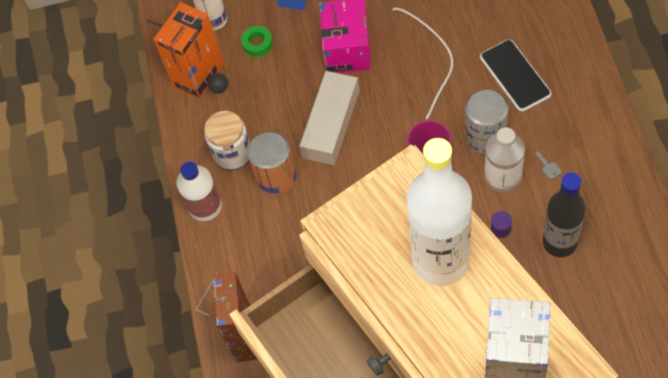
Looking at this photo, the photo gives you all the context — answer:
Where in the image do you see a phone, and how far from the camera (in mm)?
(515, 75), 2168 mm

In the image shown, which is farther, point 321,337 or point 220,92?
point 220,92

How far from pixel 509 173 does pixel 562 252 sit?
6.33 inches

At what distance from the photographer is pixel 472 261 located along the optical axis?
5.033 ft

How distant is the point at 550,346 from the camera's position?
1472 mm

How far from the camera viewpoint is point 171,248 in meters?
3.081

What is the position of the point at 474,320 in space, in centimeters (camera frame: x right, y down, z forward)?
(18.0, 16.8, 149.8)

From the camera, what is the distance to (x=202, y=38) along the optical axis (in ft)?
6.984

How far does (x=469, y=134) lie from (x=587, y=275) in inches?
12.59

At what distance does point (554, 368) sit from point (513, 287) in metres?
0.118

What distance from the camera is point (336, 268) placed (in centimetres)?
155.8

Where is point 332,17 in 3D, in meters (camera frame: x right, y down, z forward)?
(-0.002, -0.318, 2.171)

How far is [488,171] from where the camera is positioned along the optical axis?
2.030m

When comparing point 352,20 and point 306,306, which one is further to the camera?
point 352,20

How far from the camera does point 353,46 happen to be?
213.9 cm

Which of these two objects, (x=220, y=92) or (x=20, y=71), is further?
(x=20, y=71)

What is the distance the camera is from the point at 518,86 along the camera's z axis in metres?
2.156

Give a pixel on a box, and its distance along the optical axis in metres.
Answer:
(224,305), 1.829 metres

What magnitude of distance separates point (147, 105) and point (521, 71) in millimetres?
1417
